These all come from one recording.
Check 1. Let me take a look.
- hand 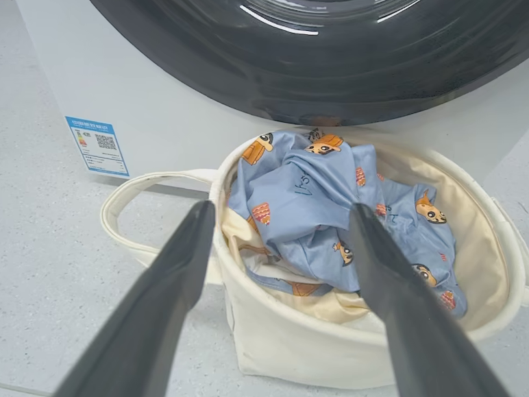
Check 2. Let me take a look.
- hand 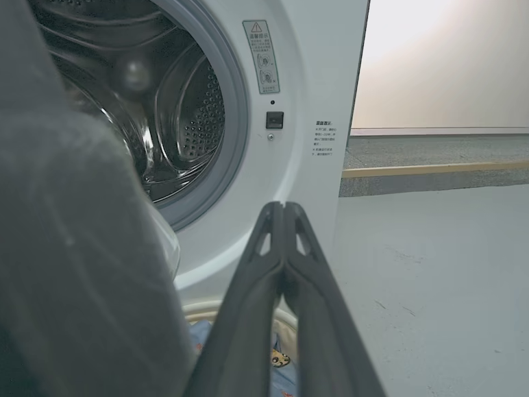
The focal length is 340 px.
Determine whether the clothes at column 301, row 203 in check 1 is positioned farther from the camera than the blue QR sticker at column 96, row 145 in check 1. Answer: no
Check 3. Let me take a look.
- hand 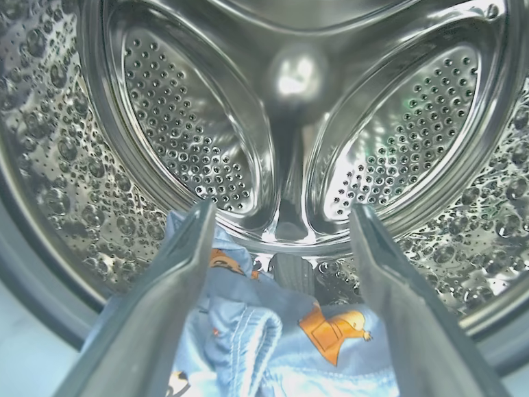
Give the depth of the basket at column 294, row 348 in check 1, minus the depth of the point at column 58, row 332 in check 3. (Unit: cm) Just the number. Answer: 11.3
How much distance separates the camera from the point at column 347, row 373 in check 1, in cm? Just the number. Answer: 33.3
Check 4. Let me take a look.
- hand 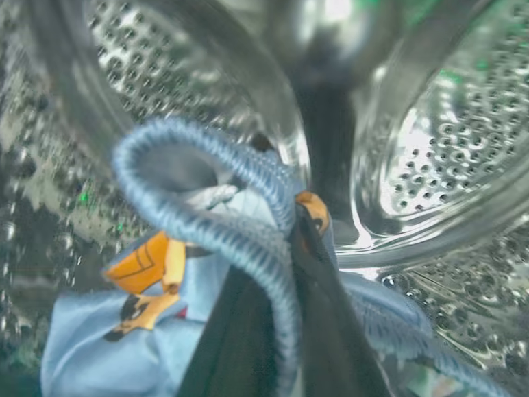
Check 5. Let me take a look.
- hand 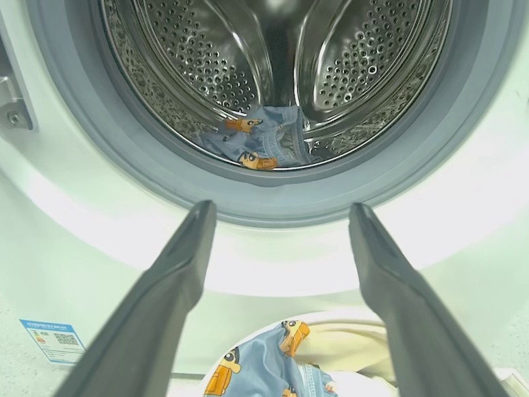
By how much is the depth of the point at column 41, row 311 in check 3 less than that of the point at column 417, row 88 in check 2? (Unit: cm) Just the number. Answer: 128.0
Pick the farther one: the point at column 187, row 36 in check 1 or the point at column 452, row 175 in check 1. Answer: point at column 452, row 175 in check 1
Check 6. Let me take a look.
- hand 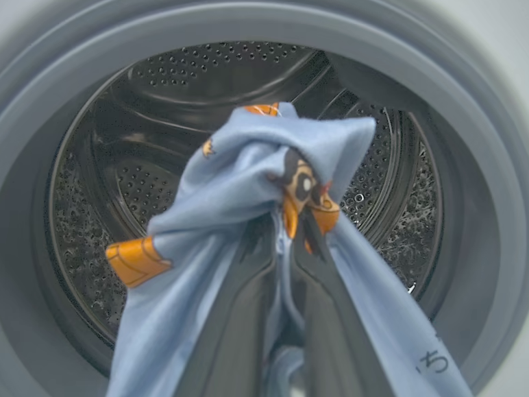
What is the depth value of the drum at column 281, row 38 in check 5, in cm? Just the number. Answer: 56.1
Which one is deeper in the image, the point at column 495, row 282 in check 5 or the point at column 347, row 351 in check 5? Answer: point at column 347, row 351 in check 5
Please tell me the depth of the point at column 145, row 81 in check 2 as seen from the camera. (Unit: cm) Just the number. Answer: 70.8
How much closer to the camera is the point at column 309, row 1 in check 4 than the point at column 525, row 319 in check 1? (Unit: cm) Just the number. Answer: 24.6
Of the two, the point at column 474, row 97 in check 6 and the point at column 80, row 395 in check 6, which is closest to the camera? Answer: point at column 474, row 97 in check 6
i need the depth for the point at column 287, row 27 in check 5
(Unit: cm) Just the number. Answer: 54.7
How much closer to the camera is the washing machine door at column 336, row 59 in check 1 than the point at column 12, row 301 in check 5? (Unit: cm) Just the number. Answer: 9.9
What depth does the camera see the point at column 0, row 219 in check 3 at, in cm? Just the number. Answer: 20.1
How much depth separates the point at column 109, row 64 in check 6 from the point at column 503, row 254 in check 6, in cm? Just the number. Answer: 2.3
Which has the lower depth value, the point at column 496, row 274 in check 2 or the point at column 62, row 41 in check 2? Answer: point at column 62, row 41 in check 2
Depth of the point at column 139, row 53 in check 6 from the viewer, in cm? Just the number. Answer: 14.6
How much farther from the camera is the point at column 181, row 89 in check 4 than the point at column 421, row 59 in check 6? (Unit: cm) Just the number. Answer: 22.1
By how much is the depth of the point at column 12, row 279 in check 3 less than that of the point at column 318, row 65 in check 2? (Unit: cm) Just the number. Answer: 18.7
